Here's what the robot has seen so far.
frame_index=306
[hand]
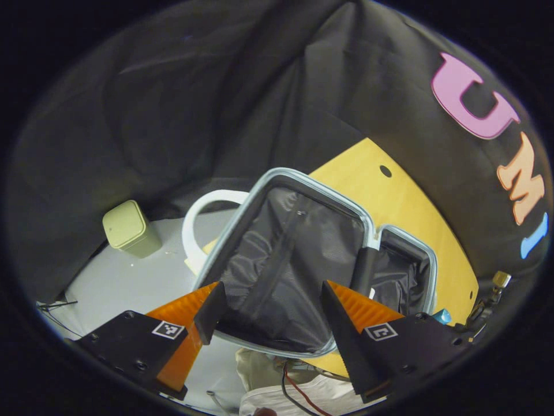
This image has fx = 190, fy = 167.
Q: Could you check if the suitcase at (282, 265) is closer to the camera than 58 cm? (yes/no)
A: yes
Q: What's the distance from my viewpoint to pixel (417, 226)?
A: 46 cm
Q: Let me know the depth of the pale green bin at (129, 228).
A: 57 cm
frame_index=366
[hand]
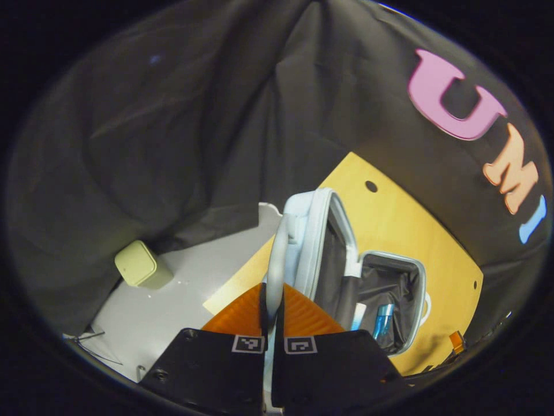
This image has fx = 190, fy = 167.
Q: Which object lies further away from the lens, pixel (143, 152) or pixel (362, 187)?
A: pixel (362, 187)
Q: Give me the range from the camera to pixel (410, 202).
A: 60 cm
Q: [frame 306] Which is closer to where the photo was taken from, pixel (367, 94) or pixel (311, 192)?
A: pixel (311, 192)
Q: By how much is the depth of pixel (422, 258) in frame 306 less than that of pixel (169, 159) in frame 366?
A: 16 cm
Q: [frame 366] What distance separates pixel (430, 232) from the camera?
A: 52 cm
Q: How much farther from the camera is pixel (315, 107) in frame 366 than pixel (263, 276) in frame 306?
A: 37 cm
